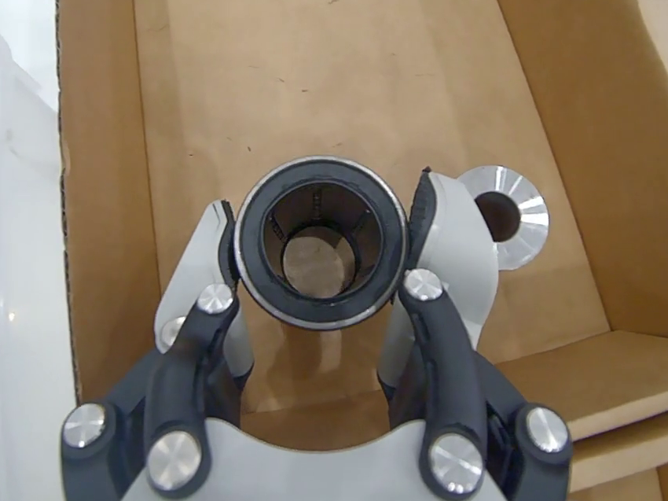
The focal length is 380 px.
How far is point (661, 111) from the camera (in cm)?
13.2
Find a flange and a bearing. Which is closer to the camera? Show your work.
Flange: at (526, 215), depth ≈ 13.2 cm
Bearing: at (280, 298), depth ≈ 10.3 cm
Comparison: 10.3 < 13.2
Closer to the camera: bearing
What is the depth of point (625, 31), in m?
0.141
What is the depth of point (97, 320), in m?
0.119
